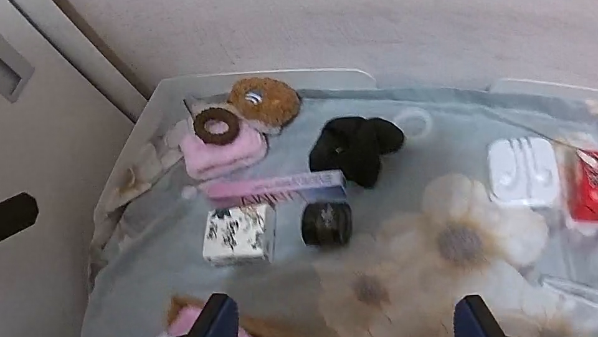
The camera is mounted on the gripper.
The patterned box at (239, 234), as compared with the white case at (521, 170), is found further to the left in the image.
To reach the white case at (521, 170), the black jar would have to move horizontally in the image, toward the right.
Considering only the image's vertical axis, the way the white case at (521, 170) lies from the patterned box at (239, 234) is up.
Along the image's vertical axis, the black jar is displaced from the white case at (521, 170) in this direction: down.
